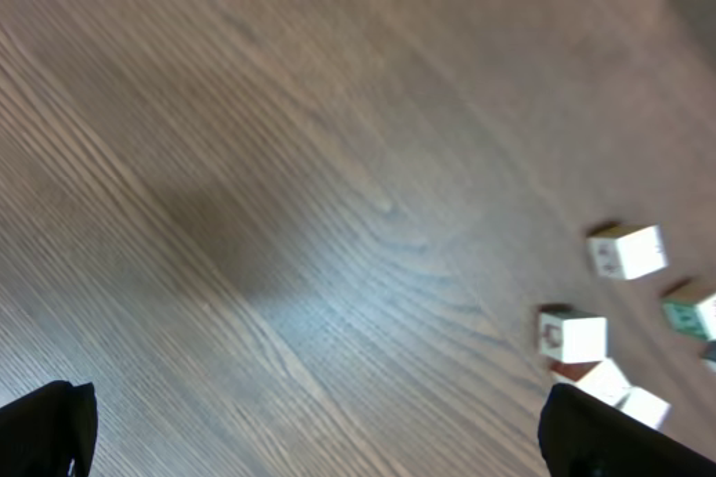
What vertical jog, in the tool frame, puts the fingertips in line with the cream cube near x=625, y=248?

down: 6.3 cm

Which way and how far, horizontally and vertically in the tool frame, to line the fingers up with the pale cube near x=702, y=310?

right: 29.0 cm, then down: 10.7 cm

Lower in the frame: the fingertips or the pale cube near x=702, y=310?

the fingertips

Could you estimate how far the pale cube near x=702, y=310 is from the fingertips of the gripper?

36.8 cm

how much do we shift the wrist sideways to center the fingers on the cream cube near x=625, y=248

right: 22.8 cm

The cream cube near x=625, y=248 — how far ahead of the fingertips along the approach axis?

21.1 cm

